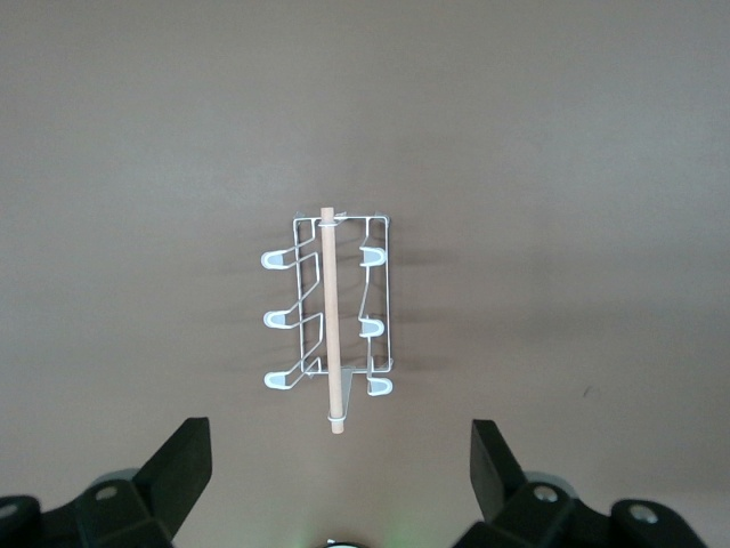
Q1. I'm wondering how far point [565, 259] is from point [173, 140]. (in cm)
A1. 58.2 cm

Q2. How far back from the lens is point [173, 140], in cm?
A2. 62.0 cm

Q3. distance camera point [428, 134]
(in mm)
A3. 610 mm

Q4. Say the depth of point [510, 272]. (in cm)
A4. 63.8 cm

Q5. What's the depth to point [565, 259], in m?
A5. 0.633 m

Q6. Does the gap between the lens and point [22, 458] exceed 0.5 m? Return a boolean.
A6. True

